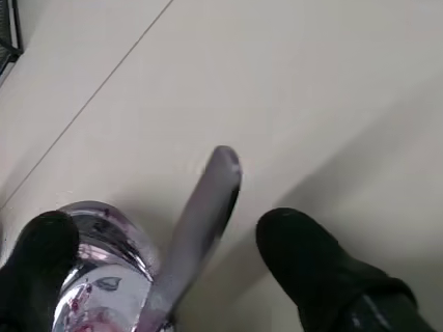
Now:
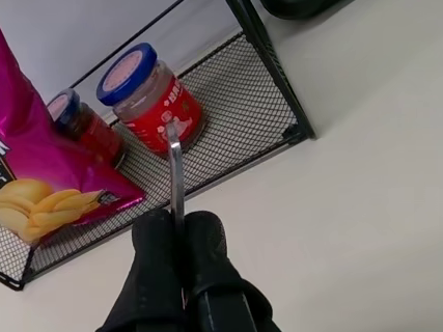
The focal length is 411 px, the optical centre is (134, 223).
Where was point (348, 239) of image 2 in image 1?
[26, 107]
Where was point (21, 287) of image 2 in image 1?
out of view
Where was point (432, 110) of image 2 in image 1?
[62, 10]
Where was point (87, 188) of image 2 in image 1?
out of view
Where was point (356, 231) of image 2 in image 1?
[29, 100]
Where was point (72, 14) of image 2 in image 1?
out of view
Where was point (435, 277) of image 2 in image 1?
[48, 107]
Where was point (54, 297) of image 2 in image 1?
out of view
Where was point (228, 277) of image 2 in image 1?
on the gripper
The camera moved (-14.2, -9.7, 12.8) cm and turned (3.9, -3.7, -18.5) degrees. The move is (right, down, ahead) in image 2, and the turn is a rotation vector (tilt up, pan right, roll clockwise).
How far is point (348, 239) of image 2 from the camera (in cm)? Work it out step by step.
Same point in image 1: (26, 107)
Lens distortion: small
Without the rotation = (26, 107) rotated by (-3.9, 3.7, 18.5) degrees = (92, 114)
Shift in x = 92 − 348 = -256 px
Pixels from centre = 92 − 134 = -42 px
Depth = (focal length × move right − pixels from centre × move ahead) / shift = (411 × (-14.2) − (-42) × 12.8) / (-256) = (-5836.2 − (-537.6)) / (-256) = -5298.6 / (-256) = 20.7 cm
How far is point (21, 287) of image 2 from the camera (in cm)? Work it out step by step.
Same point in image 1: out of view, so can't triangulate
Estimated depth ≈ 39.8 cm
